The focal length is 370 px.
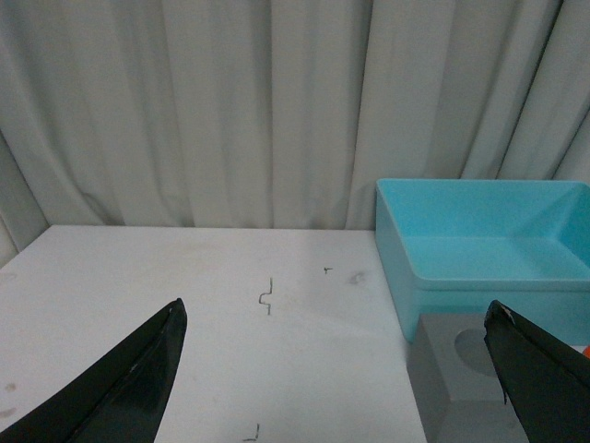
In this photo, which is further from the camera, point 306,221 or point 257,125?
point 306,221

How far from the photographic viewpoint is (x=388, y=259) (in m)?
0.485

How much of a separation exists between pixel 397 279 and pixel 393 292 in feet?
0.130

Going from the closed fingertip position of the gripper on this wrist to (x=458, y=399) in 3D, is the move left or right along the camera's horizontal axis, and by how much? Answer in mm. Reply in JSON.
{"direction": "right", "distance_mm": 112}

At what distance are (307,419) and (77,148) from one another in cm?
50.3

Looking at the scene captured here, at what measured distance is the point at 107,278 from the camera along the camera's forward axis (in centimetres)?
52.3

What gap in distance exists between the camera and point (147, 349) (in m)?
0.079

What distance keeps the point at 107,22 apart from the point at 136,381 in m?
0.501

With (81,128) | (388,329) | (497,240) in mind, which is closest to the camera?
(388,329)

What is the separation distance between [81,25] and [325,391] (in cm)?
51.0

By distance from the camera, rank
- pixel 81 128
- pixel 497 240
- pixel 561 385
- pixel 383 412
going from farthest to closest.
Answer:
pixel 497 240, pixel 81 128, pixel 383 412, pixel 561 385

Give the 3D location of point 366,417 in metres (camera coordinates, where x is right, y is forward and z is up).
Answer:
(0.068, 0.344, -0.179)

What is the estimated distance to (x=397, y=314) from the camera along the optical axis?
0.448 m

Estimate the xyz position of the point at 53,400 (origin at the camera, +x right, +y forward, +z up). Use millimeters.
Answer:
(-43, 65, -31)

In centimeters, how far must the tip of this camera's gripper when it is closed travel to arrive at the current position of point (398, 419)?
30.1

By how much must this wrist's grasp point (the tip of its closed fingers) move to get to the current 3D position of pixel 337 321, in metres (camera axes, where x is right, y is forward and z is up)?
(0.044, 0.347, -0.094)

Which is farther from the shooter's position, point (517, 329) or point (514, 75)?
point (514, 75)

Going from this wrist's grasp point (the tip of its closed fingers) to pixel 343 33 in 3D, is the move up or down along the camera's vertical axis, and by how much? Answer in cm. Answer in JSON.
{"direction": "up", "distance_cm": 25.7}

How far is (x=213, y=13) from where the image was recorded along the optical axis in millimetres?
438

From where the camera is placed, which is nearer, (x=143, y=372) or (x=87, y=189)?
(x=143, y=372)

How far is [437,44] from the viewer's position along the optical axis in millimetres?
444

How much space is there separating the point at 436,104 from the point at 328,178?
0.180 meters

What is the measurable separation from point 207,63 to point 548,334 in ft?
1.575

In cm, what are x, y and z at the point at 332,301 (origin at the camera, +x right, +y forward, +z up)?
(4.9, 47.9, -9.6)

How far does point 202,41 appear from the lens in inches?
17.87

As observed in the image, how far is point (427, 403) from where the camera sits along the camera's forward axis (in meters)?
0.324

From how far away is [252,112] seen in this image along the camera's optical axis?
0.512m
